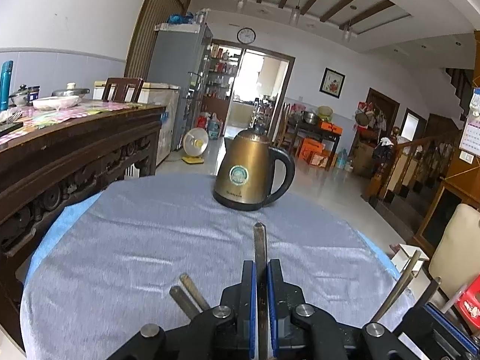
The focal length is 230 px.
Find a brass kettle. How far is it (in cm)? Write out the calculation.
Pixel: (246, 172)
Edge pixels: (240, 209), (269, 142)
Span in pixels = sqrt((269 - 240)^2 + (209 - 142)^2) = 73 px
Real span: about 20.0 cm
Distance = focal length * real span / span in pixels = 230 * 20.0 / 73 = 63.0 cm
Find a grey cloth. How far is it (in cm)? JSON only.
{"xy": [107, 277], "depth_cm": 30.9}
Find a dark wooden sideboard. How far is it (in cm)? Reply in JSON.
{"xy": [74, 171], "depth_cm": 40.6}
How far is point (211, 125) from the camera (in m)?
4.15
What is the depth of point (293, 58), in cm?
397.2
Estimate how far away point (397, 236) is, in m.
2.33
